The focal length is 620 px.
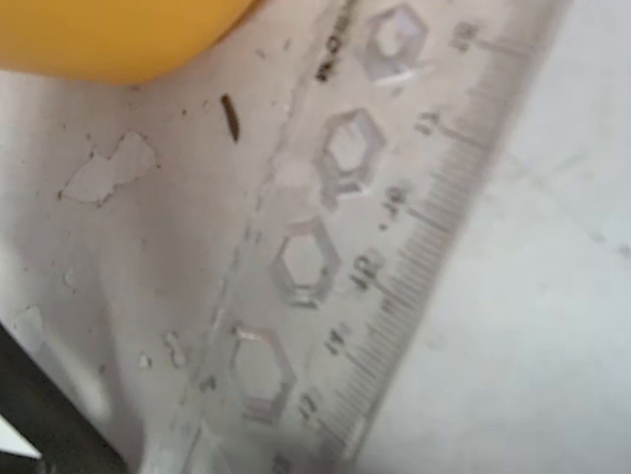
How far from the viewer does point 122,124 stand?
0.414 ft

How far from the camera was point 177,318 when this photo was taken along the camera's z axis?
11.3 cm

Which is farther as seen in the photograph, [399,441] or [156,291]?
[156,291]

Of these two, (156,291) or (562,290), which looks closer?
(562,290)

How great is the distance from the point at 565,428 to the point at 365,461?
0.026 m

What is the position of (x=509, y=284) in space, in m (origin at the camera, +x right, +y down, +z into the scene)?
(0.021, 0.005, 0.079)

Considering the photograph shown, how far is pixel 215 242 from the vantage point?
0.354ft

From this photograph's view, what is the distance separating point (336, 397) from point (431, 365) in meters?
0.015

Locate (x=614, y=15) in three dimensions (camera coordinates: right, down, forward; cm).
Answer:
(3.0, -2.2, 7.3)

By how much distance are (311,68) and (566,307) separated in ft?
0.152

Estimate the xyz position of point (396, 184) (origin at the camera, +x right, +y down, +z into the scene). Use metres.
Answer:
(0.010, -0.007, 0.088)

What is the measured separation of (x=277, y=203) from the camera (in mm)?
100

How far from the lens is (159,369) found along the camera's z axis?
0.115 m

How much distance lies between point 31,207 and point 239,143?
0.244 feet

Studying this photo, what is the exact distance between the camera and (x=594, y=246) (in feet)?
0.241

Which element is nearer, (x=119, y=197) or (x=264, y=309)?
(x=264, y=309)

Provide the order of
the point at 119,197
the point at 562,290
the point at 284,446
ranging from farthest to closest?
the point at 119,197
the point at 284,446
the point at 562,290

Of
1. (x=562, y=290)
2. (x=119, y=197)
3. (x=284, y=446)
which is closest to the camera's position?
(x=562, y=290)

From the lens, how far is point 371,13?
0.297ft

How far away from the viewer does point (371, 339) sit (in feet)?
0.292

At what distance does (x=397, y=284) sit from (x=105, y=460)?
0.220 feet

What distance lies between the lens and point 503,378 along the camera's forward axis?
0.079 m
